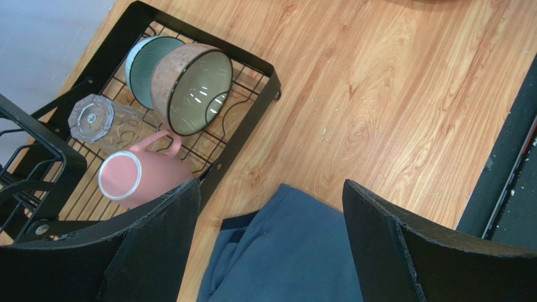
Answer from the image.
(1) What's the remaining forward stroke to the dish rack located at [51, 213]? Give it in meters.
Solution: 0.009 m
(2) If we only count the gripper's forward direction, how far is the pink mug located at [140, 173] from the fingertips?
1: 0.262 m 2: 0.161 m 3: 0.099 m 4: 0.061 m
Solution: 3
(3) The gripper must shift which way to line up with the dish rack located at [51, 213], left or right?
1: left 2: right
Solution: 1
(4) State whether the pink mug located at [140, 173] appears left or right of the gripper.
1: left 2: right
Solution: 1
